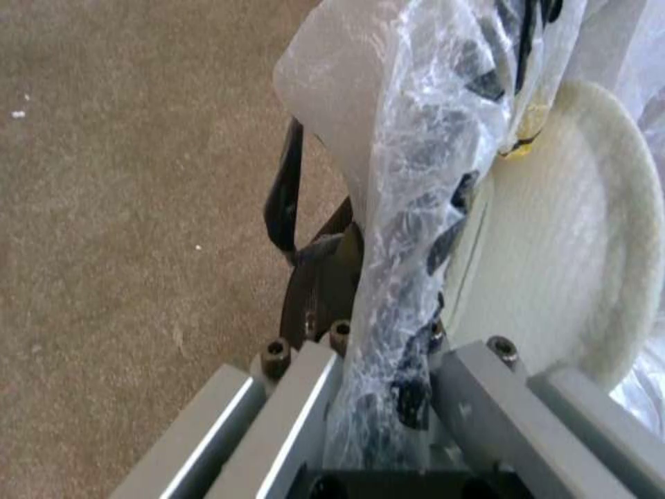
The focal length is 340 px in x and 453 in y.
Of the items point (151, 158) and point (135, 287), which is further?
point (151, 158)

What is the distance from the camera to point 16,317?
31.2 cm

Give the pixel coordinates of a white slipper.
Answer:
(569, 263)

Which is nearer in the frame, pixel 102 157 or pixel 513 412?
pixel 513 412

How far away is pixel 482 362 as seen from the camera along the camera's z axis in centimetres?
8.8

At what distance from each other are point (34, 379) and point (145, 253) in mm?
124

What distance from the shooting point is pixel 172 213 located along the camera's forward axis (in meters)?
0.39

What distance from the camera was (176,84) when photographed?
1.476 ft

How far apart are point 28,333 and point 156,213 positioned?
0.14 metres

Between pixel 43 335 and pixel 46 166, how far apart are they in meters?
0.15

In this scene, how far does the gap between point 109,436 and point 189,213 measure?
0.18 meters

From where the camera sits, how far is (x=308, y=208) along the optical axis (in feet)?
1.43

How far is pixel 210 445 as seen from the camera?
72mm

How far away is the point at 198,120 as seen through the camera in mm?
439

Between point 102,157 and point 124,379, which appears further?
point 102,157

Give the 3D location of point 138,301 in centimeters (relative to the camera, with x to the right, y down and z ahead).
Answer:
(-19.7, 3.9, 34.4)

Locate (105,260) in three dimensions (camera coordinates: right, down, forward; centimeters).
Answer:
(-23.5, 0.8, 34.9)

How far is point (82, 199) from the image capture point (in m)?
0.36
